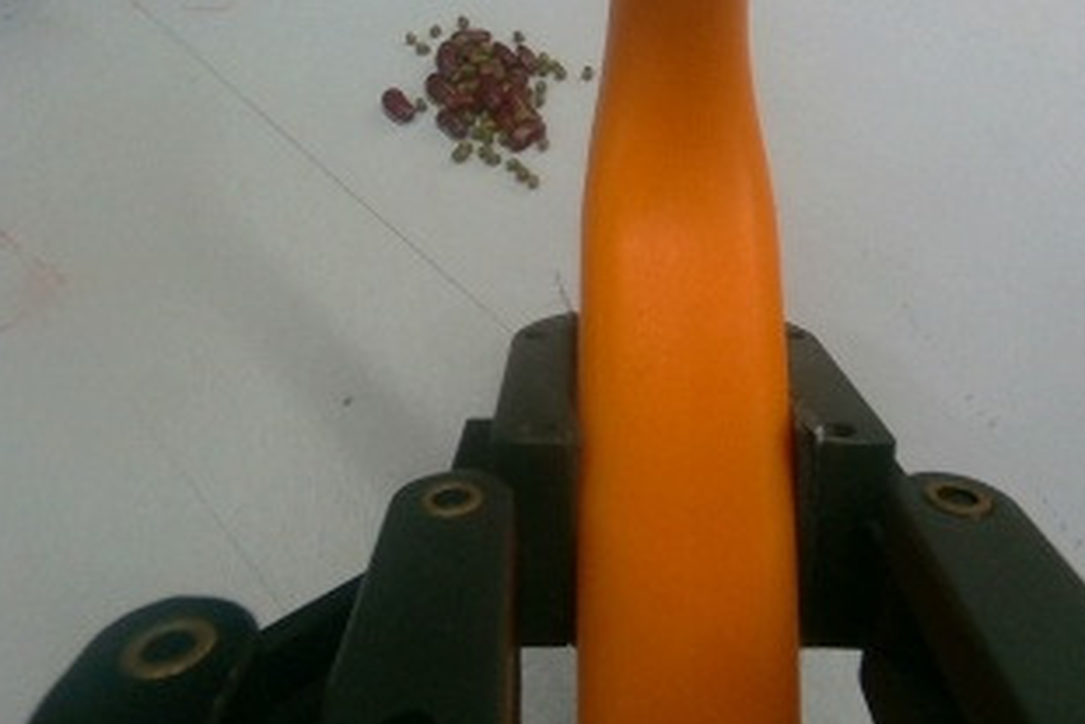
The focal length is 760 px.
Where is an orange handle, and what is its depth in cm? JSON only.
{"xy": [687, 610], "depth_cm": 7.4}
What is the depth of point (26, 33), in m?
0.309
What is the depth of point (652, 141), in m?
0.093
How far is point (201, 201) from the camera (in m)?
0.257
